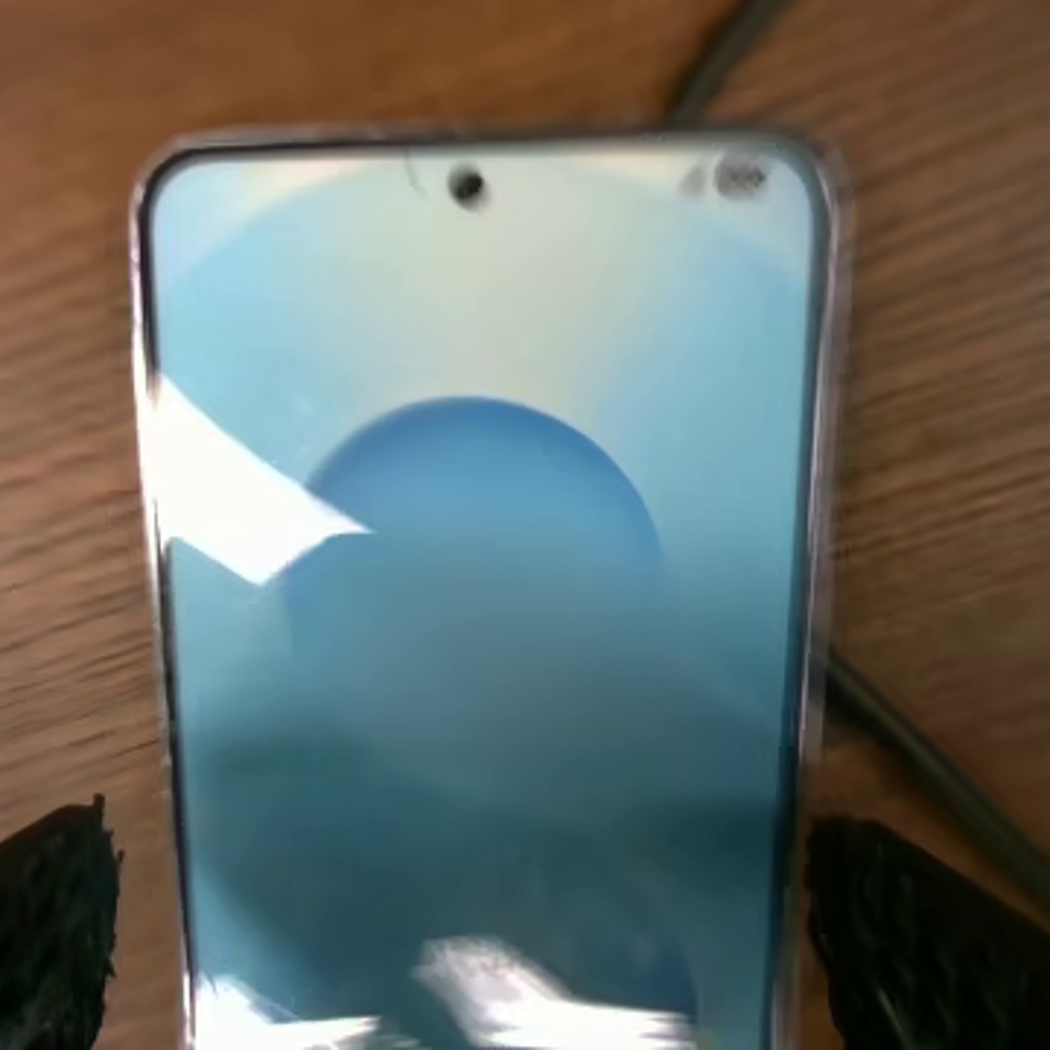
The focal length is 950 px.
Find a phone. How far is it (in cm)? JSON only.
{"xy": [488, 354], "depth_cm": 9.1}
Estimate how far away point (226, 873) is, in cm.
10.2
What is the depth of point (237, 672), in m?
0.10
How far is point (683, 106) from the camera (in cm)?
10.2
